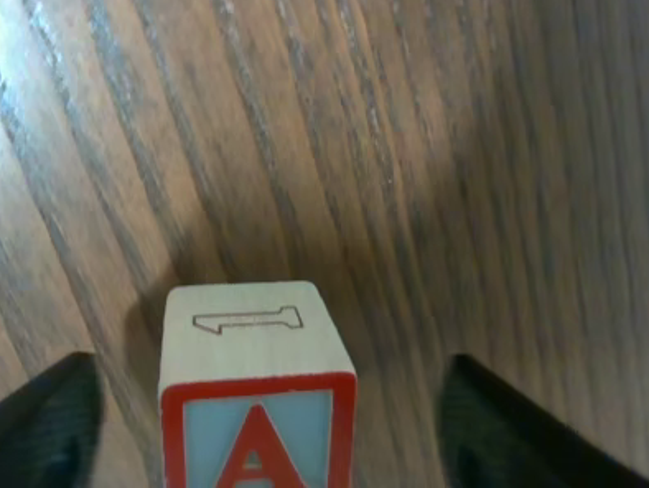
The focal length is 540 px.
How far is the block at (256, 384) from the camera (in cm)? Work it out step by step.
True size: about 2.9 cm
Endpoints: (160, 384), (356, 384)
Apparent size = 356 - 160 = 196 px
Distance from the camera = focal length * true size / apparent size = 540 * 2.9 / 196 = 8.0 cm
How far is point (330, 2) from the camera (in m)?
0.094
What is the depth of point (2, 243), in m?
0.098
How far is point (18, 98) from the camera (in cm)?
9.1
